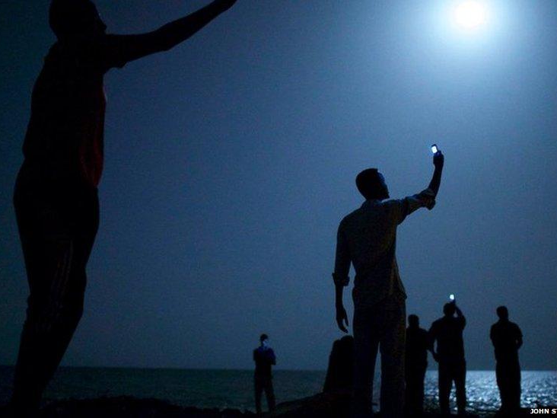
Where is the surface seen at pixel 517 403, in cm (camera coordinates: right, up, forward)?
(491, -401, 994)

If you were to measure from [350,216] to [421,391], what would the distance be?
24.0ft

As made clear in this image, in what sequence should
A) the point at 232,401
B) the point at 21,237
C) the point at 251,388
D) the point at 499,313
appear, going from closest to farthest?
1. the point at 21,237
2. the point at 499,313
3. the point at 232,401
4. the point at 251,388

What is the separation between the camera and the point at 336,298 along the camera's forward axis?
4.16 metres

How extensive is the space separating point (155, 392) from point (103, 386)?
20.2 metres

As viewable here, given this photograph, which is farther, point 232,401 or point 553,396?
point 553,396

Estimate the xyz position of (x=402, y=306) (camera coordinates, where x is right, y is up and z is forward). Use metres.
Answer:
(0.91, -0.71, 3.58)

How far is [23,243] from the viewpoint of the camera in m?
1.64

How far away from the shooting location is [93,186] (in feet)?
5.87

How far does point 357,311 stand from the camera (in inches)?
144

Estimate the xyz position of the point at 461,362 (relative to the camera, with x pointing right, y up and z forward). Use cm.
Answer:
(396, -333, 1051)

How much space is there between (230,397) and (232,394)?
23.0 feet

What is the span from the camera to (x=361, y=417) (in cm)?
361

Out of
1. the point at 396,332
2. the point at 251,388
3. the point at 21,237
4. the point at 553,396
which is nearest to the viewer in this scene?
the point at 21,237

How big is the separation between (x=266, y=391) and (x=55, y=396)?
41.5 metres

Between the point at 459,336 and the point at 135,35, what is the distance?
34.6ft

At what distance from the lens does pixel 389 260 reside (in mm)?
3696

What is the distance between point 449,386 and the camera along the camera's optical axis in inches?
420

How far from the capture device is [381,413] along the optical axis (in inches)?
137

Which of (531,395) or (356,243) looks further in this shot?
(531,395)

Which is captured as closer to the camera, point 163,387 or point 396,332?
point 396,332

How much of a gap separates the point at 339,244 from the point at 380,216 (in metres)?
0.55

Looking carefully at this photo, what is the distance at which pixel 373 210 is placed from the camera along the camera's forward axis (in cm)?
381
